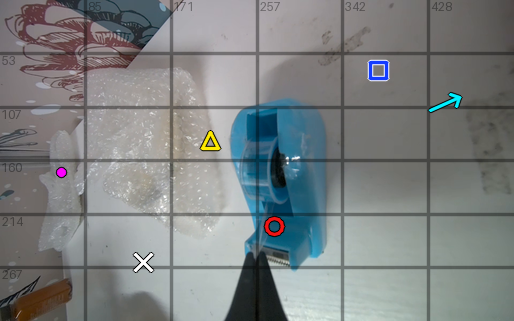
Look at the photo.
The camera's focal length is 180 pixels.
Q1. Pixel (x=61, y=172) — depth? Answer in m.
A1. 0.398 metres

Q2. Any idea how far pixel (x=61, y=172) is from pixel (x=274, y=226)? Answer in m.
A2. 0.523 metres

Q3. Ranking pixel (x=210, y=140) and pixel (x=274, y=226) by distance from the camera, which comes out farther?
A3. Pixel (x=210, y=140)

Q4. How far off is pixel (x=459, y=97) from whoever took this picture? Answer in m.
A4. 0.093 metres

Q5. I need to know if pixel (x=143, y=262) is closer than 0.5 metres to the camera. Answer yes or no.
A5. Yes

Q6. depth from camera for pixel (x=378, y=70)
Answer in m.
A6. 0.112 metres

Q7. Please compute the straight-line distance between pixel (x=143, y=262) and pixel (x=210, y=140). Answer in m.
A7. 0.214 metres

